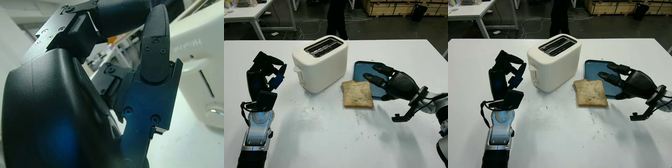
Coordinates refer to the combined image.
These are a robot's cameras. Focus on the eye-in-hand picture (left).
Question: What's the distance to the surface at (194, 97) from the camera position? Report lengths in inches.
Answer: Approximately 8in.

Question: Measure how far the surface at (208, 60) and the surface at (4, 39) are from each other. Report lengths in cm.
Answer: Approximately 219cm.

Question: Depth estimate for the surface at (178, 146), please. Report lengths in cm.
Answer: Approximately 25cm.

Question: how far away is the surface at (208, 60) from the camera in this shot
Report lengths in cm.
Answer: Approximately 16cm.

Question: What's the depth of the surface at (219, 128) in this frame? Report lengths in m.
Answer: Approximately 0.23m.

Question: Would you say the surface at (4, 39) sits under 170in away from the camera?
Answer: Yes.

